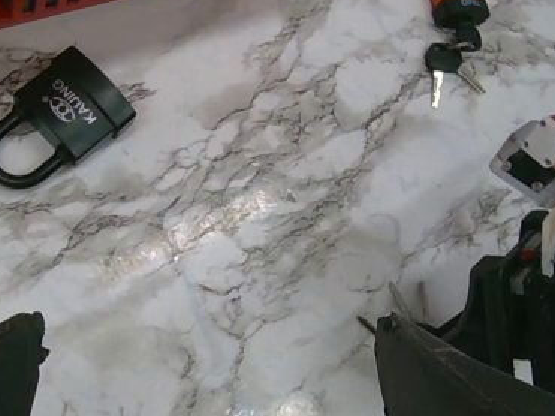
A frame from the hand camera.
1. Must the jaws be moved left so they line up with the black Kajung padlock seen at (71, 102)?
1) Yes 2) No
1)
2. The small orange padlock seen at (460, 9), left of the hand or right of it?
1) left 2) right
2)
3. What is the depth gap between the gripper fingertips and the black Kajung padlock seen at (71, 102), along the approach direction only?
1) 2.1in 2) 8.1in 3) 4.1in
2)
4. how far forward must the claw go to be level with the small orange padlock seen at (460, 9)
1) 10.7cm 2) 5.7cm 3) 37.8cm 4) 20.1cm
3)
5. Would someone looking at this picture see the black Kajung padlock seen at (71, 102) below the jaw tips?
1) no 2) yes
1)
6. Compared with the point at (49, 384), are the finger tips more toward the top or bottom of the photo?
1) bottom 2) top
2)
